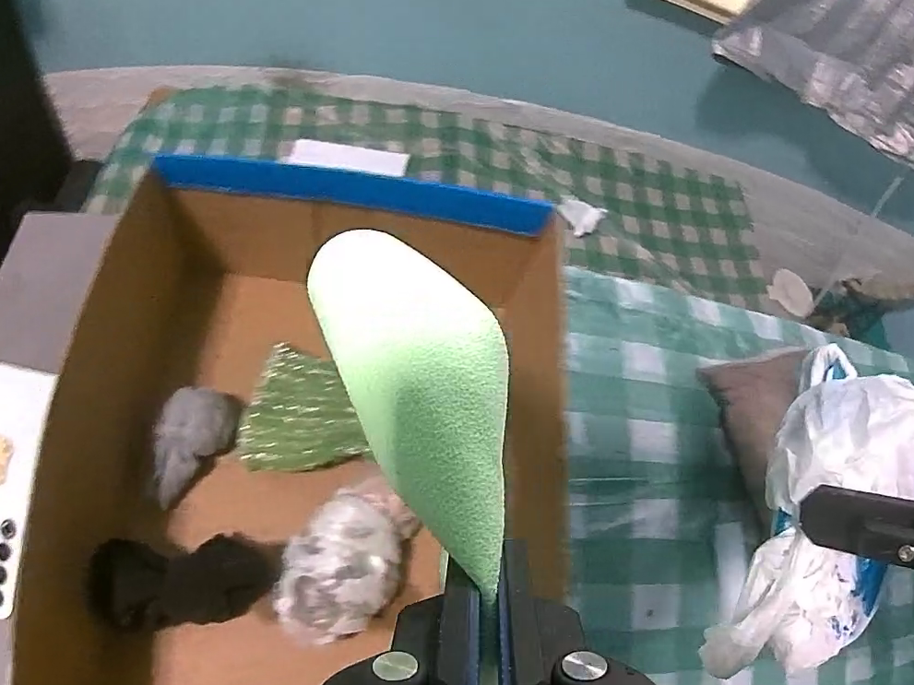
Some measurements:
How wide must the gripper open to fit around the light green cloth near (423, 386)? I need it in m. about 0.032 m
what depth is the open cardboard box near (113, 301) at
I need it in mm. about 239 mm
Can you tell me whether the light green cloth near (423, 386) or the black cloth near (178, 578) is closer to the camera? the light green cloth
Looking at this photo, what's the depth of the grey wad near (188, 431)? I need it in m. about 0.277 m
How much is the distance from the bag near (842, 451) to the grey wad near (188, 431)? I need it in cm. about 29.7 cm
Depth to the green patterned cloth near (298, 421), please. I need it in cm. about 31.0 cm
